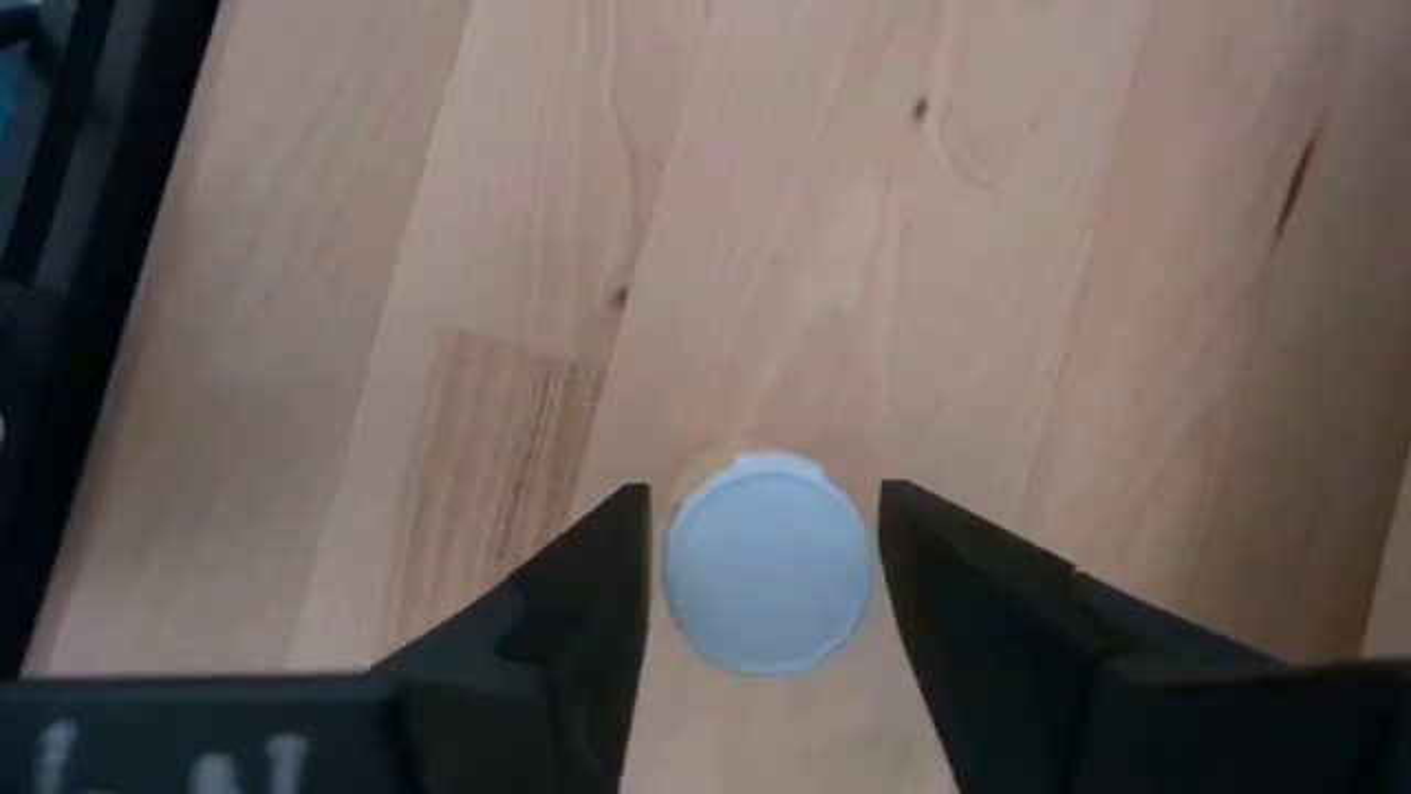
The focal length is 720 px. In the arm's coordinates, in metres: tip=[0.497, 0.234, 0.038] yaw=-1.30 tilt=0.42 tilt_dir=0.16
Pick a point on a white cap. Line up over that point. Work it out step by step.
White cap: pixel (766, 539)
Spot straight below the gripper: (771, 515)
Error right in the picture ≈ -0.004 m
Error up in the picture ≈ 0.000 m
Picture right, in the arm's axes = (cos(yaw), sin(yaw)) = (cos(-1.30), sin(-1.30)) = (0.267, -0.964)
Picture up, in the arm's axes = (-sin(yaw), cos(yaw)) = (0.964, 0.267)
Move = error right * picture right + error up * picture up = -0.004 * (0.267, -0.964) + 0.000 * (0.964, 0.267) = (-0.001, 0.004) m
New position = tip + move = (0.497, 0.234) + (-0.001, 0.004) = (0.496, 0.238) m
Length of the move = sqrt((-0.001)^2 + 0.004^2) = 0.004 m
Lined up before moving (within 0.02 m)? 0.004 < 0.02, so yes
